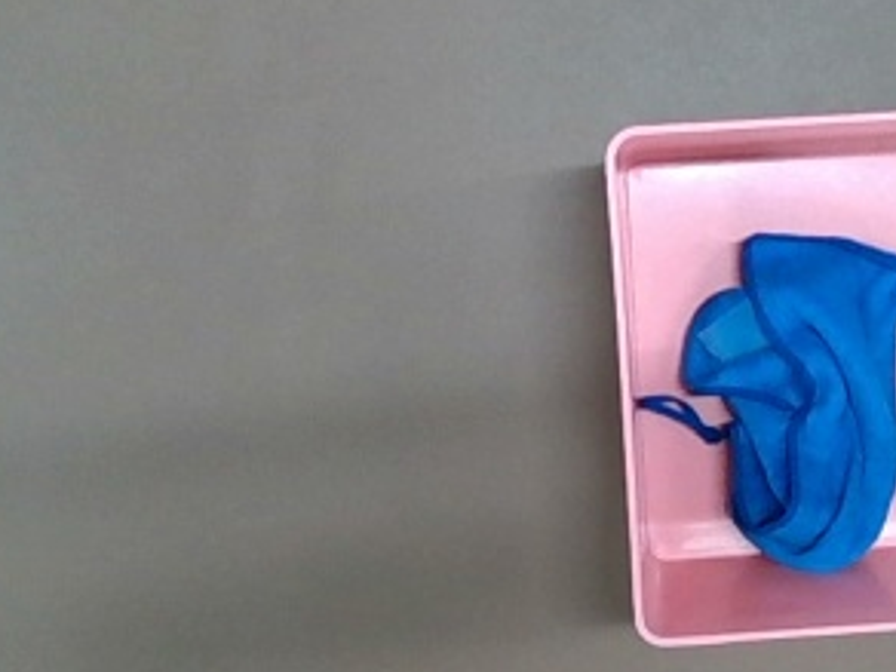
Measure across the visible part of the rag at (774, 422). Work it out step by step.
Real size ≈ 16.2 cm
Opposite edges: (741, 530), (833, 237)
Size in the image = sqrt((833 - 741)^2 + (530 - 237)^2) = 307 px
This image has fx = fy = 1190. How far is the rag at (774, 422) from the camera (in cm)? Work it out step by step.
Distance = focal length * real size / size in the image = 1190 * 16.2 / 307 = 62.8 cm
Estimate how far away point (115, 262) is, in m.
0.639
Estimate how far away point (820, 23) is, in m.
0.619
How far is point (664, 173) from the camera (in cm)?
62.9
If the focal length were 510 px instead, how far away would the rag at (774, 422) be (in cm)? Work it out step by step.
Distance = focal length * real size / size in the image = 510 * 16.2 / 307 = 26.9 cm
